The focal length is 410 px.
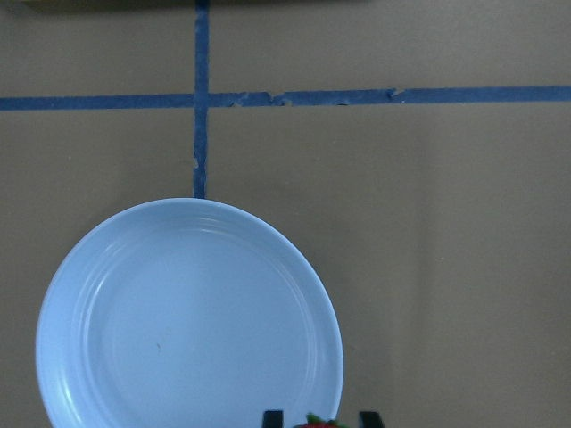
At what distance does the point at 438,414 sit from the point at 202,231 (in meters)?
0.191

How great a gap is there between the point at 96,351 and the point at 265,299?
123 mm

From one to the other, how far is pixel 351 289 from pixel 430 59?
0.515ft

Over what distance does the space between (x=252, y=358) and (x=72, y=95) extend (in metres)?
0.223

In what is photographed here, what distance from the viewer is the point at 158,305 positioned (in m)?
0.281

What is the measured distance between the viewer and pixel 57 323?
0.272 m

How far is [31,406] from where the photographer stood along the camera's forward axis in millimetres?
296

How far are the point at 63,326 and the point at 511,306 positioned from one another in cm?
29.0

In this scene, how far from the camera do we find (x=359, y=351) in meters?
0.267

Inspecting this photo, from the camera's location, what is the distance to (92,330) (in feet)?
0.924

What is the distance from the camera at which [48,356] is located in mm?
271

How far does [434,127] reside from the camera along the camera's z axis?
0.264 meters

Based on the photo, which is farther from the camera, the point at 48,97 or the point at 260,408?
the point at 48,97

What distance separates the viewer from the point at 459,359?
0.260m

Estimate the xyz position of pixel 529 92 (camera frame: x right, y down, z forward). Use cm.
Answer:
(15.2, -7.5, 25.7)

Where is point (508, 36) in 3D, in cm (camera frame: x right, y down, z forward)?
(14.0, -11.2, 26.0)

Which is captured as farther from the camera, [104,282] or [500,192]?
[104,282]

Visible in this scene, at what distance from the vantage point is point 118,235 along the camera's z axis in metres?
0.269

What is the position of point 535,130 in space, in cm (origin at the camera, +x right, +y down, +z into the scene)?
(15.5, -5.1, 25.6)

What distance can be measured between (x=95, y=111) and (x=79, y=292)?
127 millimetres
